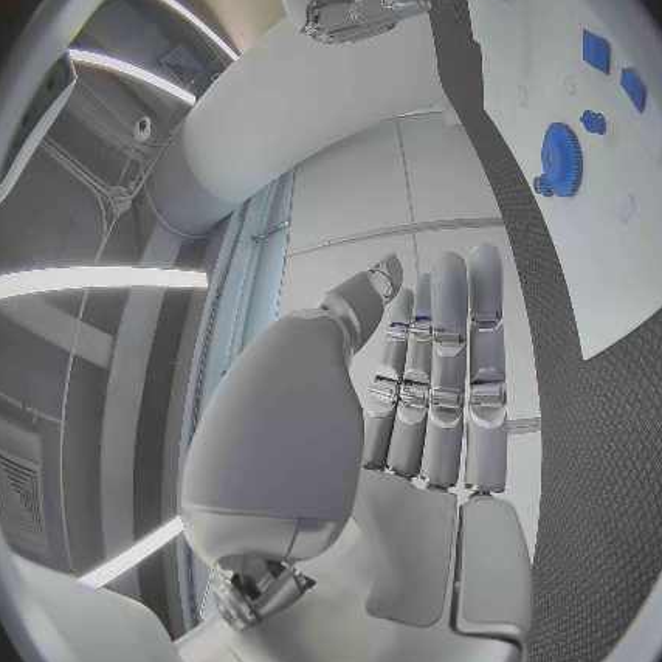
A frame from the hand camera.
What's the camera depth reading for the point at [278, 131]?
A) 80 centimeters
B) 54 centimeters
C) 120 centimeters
C
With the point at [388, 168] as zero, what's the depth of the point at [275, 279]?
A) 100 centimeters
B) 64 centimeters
B
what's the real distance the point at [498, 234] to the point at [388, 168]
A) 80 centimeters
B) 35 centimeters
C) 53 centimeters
A
